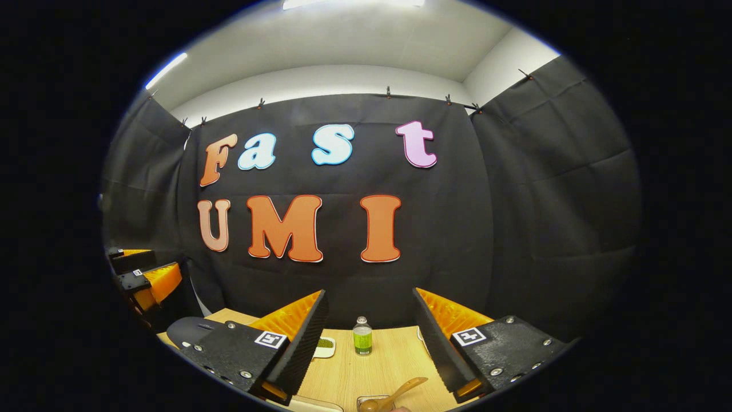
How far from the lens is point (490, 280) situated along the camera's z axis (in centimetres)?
69.4

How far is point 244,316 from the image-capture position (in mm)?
617

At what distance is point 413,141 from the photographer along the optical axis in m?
0.802

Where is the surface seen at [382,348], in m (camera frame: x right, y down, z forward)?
(0.057, 0.574, 0.486)

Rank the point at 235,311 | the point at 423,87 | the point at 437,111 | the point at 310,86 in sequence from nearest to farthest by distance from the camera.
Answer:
the point at 235,311 → the point at 437,111 → the point at 310,86 → the point at 423,87

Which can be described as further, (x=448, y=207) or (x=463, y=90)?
(x=463, y=90)

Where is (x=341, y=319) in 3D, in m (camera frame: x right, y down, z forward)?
(-0.114, 0.541, 0.659)

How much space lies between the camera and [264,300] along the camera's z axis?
65.7 centimetres

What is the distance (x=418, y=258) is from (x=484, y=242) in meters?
0.347

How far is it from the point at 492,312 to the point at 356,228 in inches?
32.81

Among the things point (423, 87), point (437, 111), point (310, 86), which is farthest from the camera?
point (423, 87)

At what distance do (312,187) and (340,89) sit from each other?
0.991 m

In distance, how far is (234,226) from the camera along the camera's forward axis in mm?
672

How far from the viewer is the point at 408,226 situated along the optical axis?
0.732m

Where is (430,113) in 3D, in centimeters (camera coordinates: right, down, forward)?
(35.2, -61.4, 84.5)

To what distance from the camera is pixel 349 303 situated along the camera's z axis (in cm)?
67.4

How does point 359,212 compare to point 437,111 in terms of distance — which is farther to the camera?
point 437,111

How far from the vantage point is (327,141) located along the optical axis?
781mm

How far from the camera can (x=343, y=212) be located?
0.730 meters

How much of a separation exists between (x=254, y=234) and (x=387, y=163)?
2.242 feet

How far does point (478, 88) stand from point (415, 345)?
2.533 m

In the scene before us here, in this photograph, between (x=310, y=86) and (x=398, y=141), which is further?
(x=310, y=86)

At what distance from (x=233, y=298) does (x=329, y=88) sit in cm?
166.3
